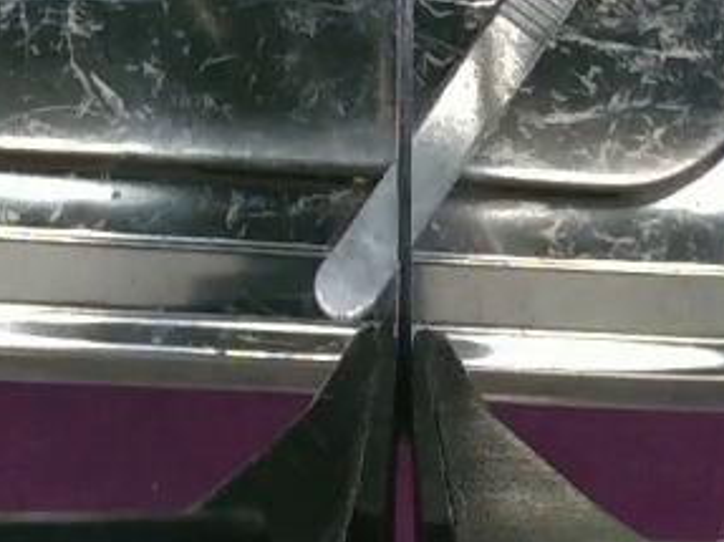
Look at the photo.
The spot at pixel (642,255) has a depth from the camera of 181 millimeters.
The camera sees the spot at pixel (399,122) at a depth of 169 millimeters.
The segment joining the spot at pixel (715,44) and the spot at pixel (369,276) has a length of 72 millimeters.
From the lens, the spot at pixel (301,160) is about 172 millimeters away.
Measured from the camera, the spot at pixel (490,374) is 184 millimeters away.
